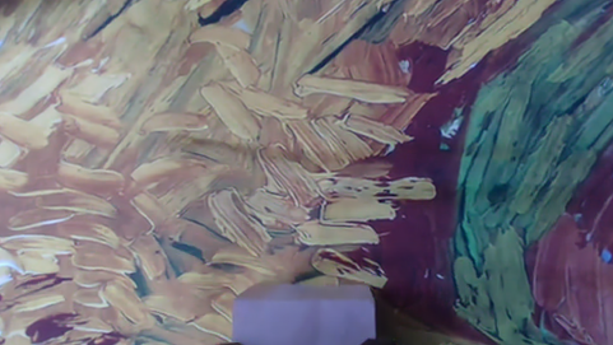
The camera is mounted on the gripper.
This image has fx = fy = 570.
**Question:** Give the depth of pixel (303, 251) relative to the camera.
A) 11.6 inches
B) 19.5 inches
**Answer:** A

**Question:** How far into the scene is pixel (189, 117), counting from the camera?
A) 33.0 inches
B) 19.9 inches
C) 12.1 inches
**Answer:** C

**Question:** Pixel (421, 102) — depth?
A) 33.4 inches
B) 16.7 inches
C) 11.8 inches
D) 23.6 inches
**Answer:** C

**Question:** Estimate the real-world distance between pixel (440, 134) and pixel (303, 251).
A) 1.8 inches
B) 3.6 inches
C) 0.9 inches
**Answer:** B

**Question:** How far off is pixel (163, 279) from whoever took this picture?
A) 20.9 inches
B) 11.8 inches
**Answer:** B

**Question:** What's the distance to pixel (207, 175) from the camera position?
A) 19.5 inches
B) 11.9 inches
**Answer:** B

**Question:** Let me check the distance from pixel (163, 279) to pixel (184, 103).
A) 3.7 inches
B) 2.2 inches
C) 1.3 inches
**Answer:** A

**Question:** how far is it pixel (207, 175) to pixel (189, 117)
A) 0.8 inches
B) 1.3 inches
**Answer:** B

